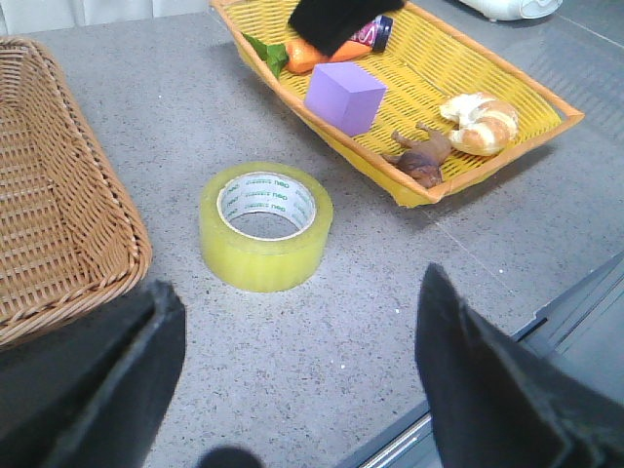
- If you cropped rows off the top of the photo one at a time, which of the purple block at column 345, row 95 or the tape would disappear first?
- the purple block
- Does the purple block at column 345, row 95 sit sideways between the tape and the image's left edge?
- no
- If the image were flipped vertically, which would be further left, the tape or the purple block at column 345, row 95?
- the tape
- In pixel coordinates with the origin at the top-left and y increasing downward, which has the smaller y value: the purple block at column 345, row 95 or the tape?
- the purple block
- In which direction, right or left, would the bright yellow woven basket at column 430, row 63 travel across the frame if it were brought toward the middle?
- left
